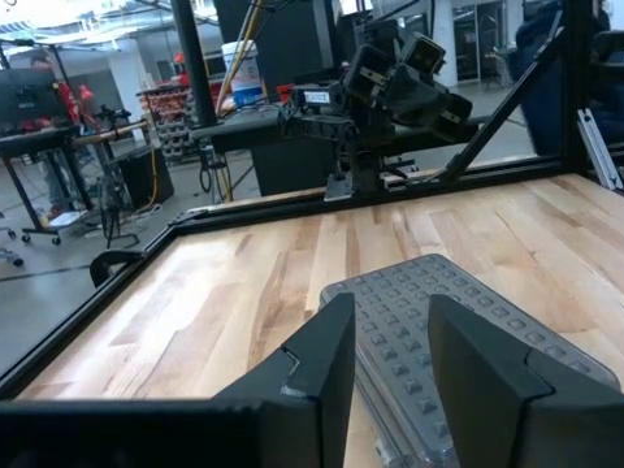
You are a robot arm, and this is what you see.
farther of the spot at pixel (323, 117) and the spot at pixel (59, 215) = The spot at pixel (59, 215).
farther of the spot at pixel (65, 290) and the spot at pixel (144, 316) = The spot at pixel (65, 290).
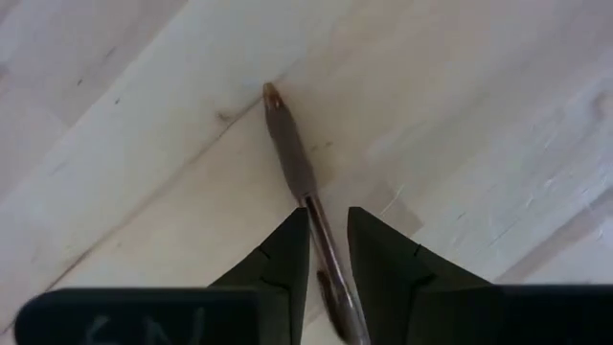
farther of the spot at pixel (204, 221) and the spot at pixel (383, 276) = The spot at pixel (204, 221).
